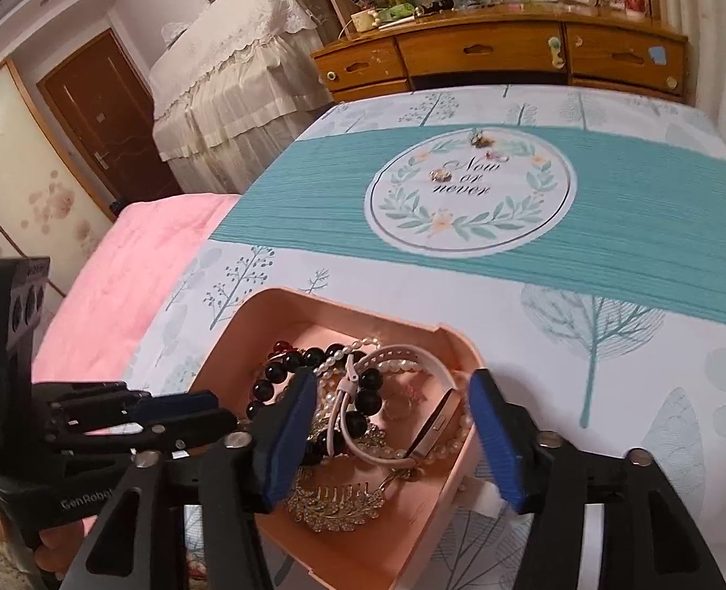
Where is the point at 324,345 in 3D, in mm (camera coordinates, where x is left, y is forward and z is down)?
(28, 232, 36)

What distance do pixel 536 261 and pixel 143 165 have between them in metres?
3.553

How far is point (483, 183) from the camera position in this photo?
0.275 meters

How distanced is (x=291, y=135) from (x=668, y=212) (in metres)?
1.303

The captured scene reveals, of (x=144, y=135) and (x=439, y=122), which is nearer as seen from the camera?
(x=439, y=122)

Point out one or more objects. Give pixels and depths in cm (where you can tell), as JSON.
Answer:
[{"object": "ring", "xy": [498, 157]}, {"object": "gold leaf comb", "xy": [338, 504], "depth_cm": 15.1}, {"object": "wooden dresser", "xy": [496, 58], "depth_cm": 68.1}, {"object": "pink quilt", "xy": [127, 271], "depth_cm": 89.0}, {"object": "pink open box", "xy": [422, 543], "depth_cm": 9.9}]

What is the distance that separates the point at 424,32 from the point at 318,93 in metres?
0.547

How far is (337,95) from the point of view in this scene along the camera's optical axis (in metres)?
1.068

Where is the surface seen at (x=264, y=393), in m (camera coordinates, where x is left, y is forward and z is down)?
(0.067, 0.209, 0.067)

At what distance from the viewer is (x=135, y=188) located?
2.559 metres

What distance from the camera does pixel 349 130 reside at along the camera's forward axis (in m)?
0.466

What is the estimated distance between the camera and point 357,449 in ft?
0.513

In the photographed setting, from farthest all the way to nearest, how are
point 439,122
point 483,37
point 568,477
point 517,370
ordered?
point 483,37 > point 439,122 > point 517,370 > point 568,477

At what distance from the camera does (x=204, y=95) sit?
50.88 inches

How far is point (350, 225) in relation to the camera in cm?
31.0

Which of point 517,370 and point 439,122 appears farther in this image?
point 439,122

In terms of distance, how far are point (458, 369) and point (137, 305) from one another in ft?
2.768

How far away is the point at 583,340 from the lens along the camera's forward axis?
16.1 cm
